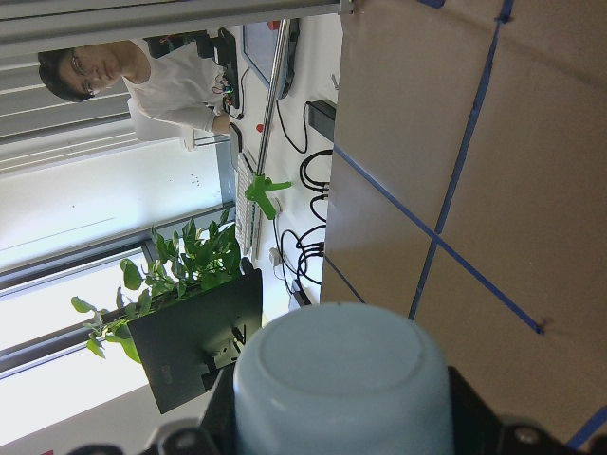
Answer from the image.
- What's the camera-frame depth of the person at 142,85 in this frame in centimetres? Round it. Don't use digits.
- One hundred forty-nine centimetres
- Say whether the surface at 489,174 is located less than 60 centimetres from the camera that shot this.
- Yes
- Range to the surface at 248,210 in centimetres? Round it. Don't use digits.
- One hundred thirty-four centimetres
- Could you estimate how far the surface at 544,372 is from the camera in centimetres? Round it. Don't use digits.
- Forty-five centimetres
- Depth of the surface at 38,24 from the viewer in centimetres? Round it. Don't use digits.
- Thirty-nine centimetres
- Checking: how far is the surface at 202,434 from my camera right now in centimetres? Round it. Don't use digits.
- Eleven centimetres
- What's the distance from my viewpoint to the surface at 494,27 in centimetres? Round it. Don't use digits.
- Thirty-eight centimetres
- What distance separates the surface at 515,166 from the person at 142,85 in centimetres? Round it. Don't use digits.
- One hundred thirty-eight centimetres
